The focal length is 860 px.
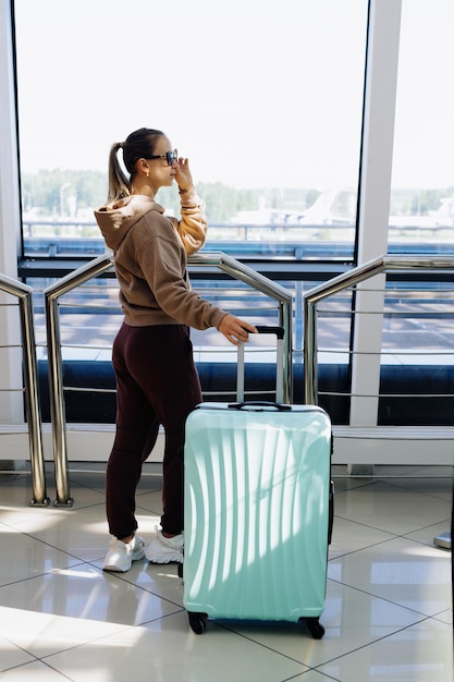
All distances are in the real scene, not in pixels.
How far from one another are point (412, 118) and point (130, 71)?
1301mm

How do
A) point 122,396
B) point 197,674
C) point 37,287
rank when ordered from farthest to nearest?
point 37,287 > point 122,396 > point 197,674

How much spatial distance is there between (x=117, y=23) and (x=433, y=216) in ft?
5.58

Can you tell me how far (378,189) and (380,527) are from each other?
1490 millimetres

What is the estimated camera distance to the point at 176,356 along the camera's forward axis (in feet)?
8.73

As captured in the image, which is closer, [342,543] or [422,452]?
[342,543]

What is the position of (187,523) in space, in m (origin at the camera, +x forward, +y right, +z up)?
(2.36, -0.11, -0.50)

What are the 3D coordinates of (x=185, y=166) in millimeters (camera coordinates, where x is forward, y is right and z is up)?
(2805, -135, 570)

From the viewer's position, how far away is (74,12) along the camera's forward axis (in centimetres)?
386

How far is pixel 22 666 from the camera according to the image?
2.21 metres

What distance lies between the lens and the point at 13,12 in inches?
152

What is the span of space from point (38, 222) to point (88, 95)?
2.07ft

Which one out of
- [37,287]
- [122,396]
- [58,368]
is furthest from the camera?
[37,287]

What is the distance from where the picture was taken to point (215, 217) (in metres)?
4.04

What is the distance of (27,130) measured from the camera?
12.9ft

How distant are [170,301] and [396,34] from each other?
1937 mm

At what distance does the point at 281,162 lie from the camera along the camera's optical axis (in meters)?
3.98

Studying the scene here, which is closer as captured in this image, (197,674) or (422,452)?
(197,674)

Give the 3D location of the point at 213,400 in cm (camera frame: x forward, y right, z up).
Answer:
(412, -6, -28)

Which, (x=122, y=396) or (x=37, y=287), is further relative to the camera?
(x=37, y=287)

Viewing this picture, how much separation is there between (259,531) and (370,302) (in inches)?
70.8

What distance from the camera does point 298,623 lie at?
2457 millimetres

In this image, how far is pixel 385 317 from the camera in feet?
13.6
